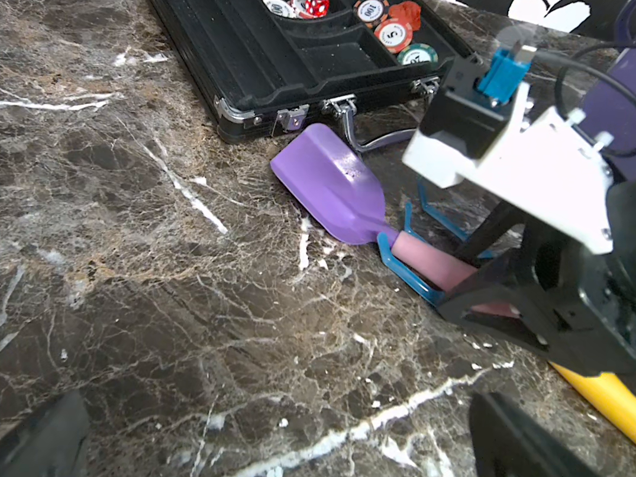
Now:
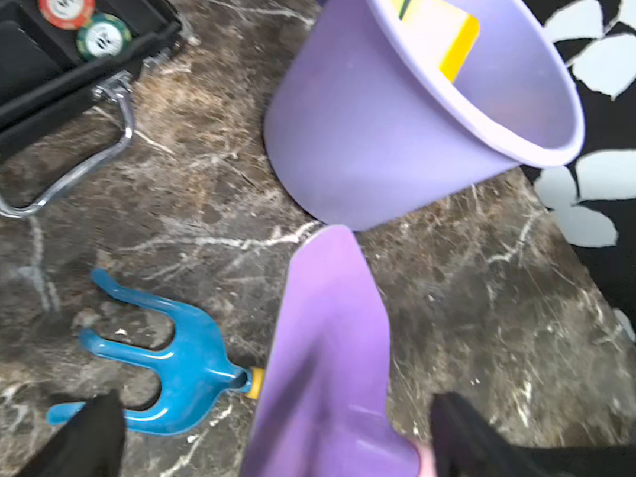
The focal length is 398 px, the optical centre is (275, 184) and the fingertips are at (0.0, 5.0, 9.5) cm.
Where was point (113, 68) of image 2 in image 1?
[426, 73]
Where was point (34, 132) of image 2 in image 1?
[370, 100]
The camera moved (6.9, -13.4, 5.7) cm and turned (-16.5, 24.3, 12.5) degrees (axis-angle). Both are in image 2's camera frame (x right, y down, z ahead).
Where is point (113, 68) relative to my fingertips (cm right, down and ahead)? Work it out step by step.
Match in image 1: (426, 73)
Lens distortion: small
Corrected for the turn = (426, 73) rotated by (16.5, -24.3, -12.5) degrees = (216, -70)
Disparity in y = -70 - 68 = -138 px
Pixels from centre = -70 - 184 = -254 px
Depth = (focal length * move down - pixels from centre * move ahead) / disparity = (398 * (-13.4) - (-254) * 5.7) / (-138) = (-5333.2 - (-1447.8)) / (-138) = -3885.4 / (-138) = 28.2 cm
Right of the camera ≈ -11.4 cm
Down from the camera ≈ -7.6 cm
Offset = (right, down, depth) - fingertips = (-11.4, -7.6, 28.2) - (0.0, 5.0, 9.5) = (-11.4, -12.6, 18.7) cm
Would the fingertips close on that exact spot? no
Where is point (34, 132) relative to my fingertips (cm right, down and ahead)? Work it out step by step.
Match in image 1: (370, 100)
Lens distortion: small
Corrected for the turn = (370, 100) rotated by (16.5, -24.3, -12.5) degrees = (163, -34)
Disparity in y = -34 - 132 = -166 px
Pixels from centre = -34 - 184 = -218 px
Depth = (focal length * move down - pixels from centre * move ahead) / disparity = (398 * (-13.4) - (-218) * 5.7) / (-166) = (-5333.2 - (-1242.6)) / (-166) = -4090.6 / (-166) = 24.6 cm
Right of the camera ≈ -14.9 cm
Down from the camera ≈ -3.0 cm
Offset = (right, down, depth) - fingertips = (-14.9, -3.0, 24.6) - (0.0, 5.0, 9.5) = (-14.9, -8.0, 15.1) cm
Would the fingertips close on that exact spot? no
